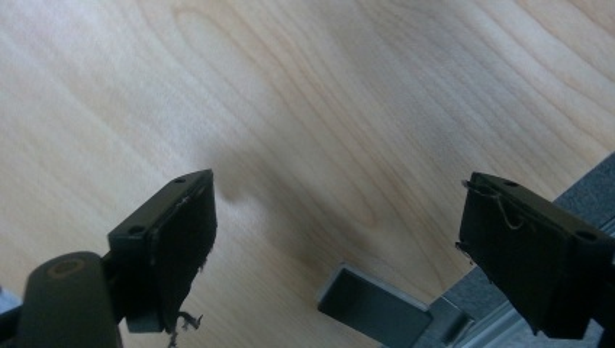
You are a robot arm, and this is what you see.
**What's farther from the viewpoint: the surface at (35, 254) or the surface at (486, 264)?
(a) the surface at (35, 254)
(b) the surface at (486, 264)**
(a)

**From this vantage point, how far off is the surface at (102, 48)?
(a) 5.0 centimeters
(b) 7.3 centimeters
(c) 10.7 centimeters**
(c)

**The surface at (273, 64) is how far from the camera?
(a) 2.7 centimeters
(b) 5.5 centimeters
(c) 11.0 centimeters**
(c)

**If I'm looking through this camera, how far away is the surface at (598, 94)?
(a) 24.8 centimeters
(b) 11.6 centimeters**
(b)

